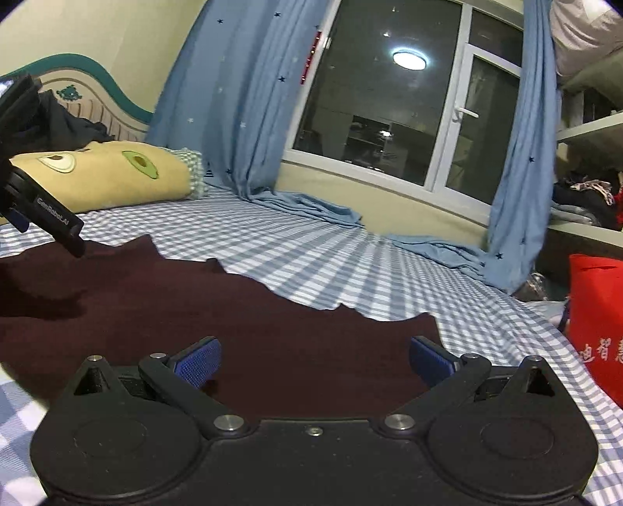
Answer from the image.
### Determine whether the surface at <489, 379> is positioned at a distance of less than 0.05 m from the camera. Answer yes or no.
No.

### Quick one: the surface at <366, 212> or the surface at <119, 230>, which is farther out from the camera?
The surface at <366, 212>.

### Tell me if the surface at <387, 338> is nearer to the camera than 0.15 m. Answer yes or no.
No.

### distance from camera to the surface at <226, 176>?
~1.48 m.

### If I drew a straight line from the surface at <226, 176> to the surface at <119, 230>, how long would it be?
~1.06 m.

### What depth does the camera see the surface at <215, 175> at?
~1.52 m.

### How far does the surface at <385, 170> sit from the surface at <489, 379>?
~1.58 m.

